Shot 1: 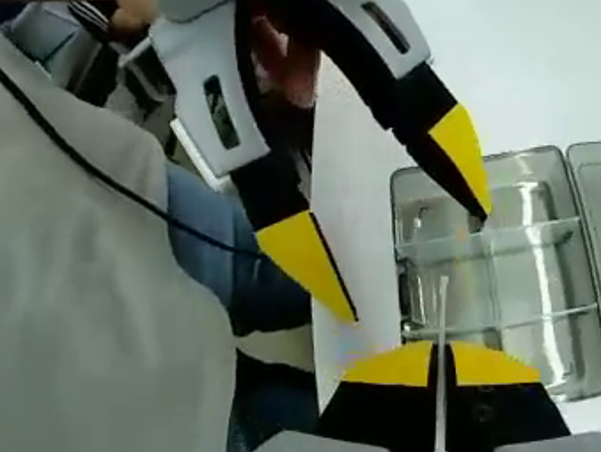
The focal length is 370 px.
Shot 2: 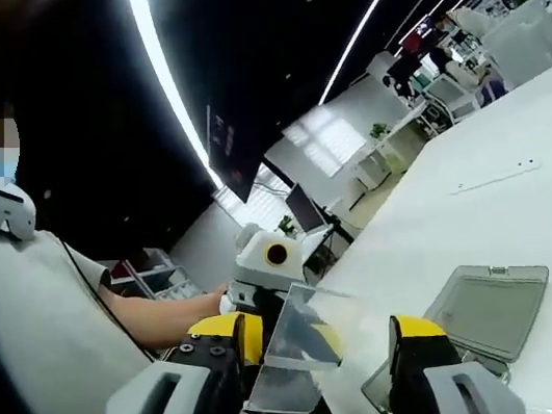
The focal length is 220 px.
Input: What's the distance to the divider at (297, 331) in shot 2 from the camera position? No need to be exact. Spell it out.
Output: ten centimetres
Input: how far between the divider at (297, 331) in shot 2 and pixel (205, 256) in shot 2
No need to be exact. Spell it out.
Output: four hundred thirty-five centimetres
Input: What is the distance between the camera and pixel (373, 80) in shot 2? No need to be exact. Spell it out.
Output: four hundred seventy-seven centimetres
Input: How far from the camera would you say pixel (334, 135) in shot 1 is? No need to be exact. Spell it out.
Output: thirty-three centimetres
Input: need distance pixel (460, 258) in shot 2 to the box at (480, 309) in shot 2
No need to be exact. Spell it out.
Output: fifteen centimetres
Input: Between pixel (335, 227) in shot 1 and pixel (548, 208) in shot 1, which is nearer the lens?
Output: pixel (548, 208) in shot 1
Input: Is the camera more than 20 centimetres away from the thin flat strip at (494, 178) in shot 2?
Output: yes
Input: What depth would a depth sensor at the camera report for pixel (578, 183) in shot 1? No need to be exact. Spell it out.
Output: nineteen centimetres
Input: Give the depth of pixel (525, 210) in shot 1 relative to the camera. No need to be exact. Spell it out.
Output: twenty-three centimetres
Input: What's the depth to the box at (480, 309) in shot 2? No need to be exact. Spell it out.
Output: sixteen centimetres
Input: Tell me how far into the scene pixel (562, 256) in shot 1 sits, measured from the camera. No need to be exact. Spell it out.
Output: twenty-one centimetres
